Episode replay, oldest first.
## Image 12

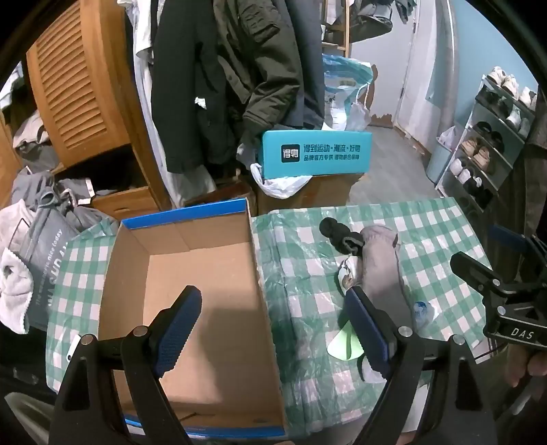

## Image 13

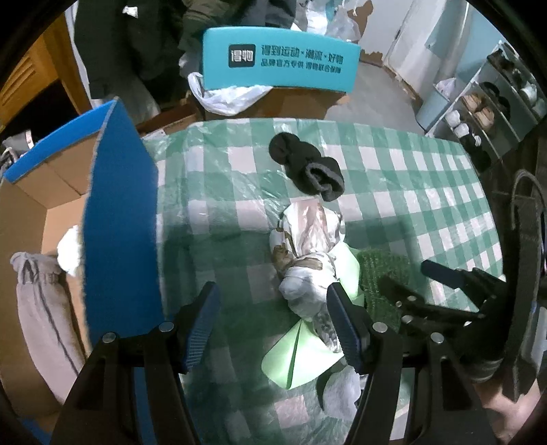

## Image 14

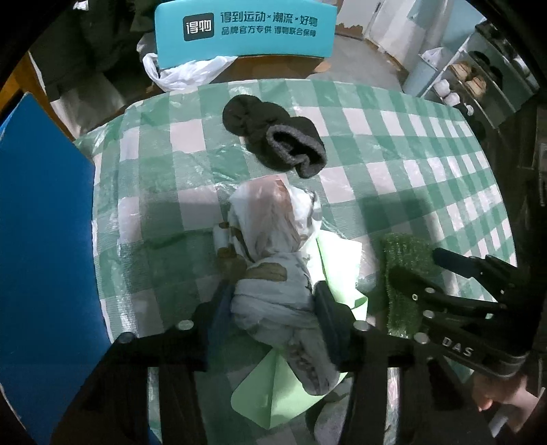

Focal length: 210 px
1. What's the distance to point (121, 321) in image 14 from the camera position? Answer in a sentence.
The depth at point (121, 321) in image 14 is 10.9 centimeters.
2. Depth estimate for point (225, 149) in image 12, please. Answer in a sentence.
Seen from the camera, point (225, 149) in image 12 lies at a depth of 57.2 centimeters.
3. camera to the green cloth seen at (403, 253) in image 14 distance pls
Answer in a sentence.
The distance from the camera to the green cloth seen at (403, 253) in image 14 is 16.5 centimeters.
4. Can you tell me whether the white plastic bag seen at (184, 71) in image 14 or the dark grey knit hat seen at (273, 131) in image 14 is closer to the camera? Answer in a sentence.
Out of the white plastic bag seen at (184, 71) in image 14 and the dark grey knit hat seen at (273, 131) in image 14, closest to the camera is the dark grey knit hat.
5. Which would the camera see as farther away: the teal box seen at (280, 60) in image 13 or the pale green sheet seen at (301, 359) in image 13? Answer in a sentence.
Of the two, the teal box seen at (280, 60) in image 13 and the pale green sheet seen at (301, 359) in image 13, the farther is the teal box.
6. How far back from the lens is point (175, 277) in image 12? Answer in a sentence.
Point (175, 277) in image 12 is at a depth of 34.9 centimeters.
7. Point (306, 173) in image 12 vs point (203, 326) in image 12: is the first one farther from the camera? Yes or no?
Yes.
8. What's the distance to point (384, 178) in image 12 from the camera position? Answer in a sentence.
The distance between the lens and point (384, 178) in image 12 is 111.5 centimeters.
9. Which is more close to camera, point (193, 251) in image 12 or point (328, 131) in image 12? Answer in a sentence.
Out of point (193, 251) in image 12 and point (328, 131) in image 12, closest to the camera is point (193, 251) in image 12.
